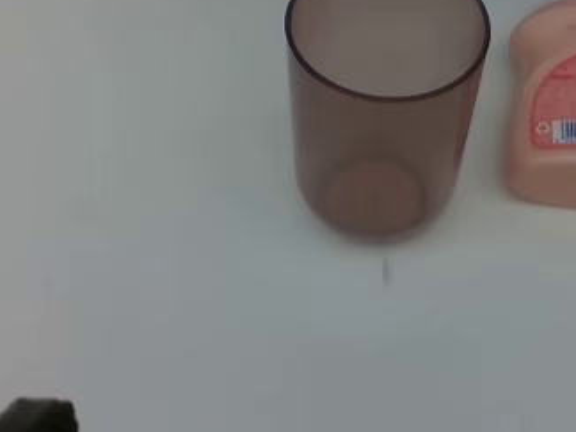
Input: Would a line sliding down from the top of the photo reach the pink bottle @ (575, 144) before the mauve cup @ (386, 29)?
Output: no
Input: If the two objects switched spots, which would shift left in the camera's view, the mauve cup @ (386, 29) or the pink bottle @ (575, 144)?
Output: the pink bottle
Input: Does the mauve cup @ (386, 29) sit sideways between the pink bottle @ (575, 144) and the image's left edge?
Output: yes
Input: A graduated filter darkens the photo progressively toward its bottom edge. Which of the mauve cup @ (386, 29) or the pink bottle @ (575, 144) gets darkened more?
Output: the pink bottle
